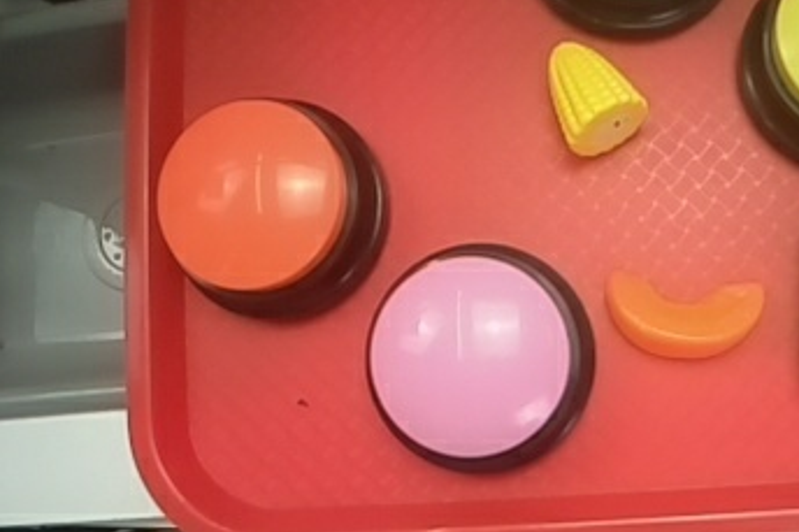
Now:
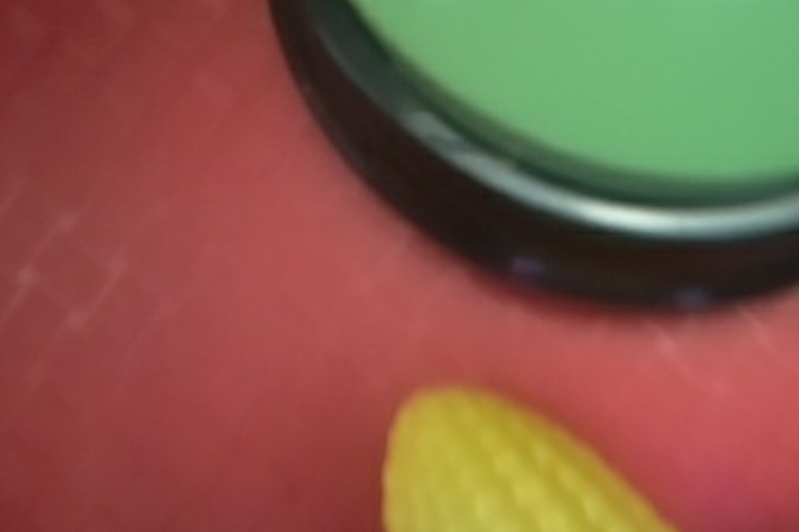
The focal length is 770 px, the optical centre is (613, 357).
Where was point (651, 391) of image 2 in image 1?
[624, 64]
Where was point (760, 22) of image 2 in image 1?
out of view
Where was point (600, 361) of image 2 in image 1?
[609, 54]
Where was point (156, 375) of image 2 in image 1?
[481, 51]
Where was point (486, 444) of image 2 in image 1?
[577, 48]
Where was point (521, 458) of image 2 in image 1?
[585, 51]
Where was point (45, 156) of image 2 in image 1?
out of view
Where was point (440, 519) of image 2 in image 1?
[565, 60]
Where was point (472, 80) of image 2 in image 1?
out of view
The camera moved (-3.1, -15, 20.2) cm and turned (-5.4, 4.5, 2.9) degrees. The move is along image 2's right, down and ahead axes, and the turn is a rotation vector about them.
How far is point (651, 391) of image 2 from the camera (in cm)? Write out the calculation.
Same point in image 1: (624, 64)
Lens distortion: small
Corrected for the turn = (624, 64) rotated by (5.4, -4.5, -2.9) degrees = (545, -22)
Disparity in y = -22 - 391 = -413 px
Pixels from centre = -22 - 357 = -379 px
Depth = (focal length * move down - pixels from centre * move ahead) / disparity = (770 * (-15) - (-379) * 20.2) / (-413) = (-11550 - (-7655.8)) / (-413) = -3894.2 / (-413) = 9.4 cm
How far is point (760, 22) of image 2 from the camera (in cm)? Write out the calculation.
Same point in image 1: out of view, so can't triangulate
Depth: about 6.1 cm
